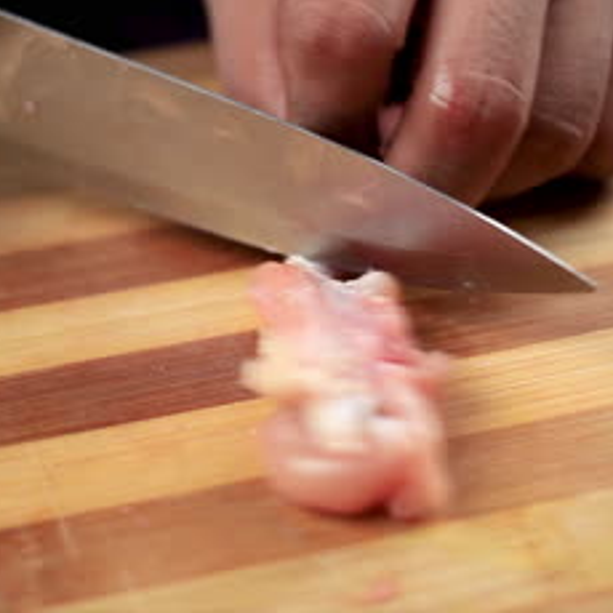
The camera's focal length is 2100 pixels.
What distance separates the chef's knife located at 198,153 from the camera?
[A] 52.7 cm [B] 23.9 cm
[A]
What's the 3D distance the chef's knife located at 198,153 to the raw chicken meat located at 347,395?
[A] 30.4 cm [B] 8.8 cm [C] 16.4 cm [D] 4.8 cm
[B]
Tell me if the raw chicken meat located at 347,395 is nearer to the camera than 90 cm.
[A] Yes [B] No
[A]
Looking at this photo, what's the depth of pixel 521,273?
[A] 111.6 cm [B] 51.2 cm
[B]
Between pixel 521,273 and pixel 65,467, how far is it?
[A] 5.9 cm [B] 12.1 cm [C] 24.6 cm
[B]
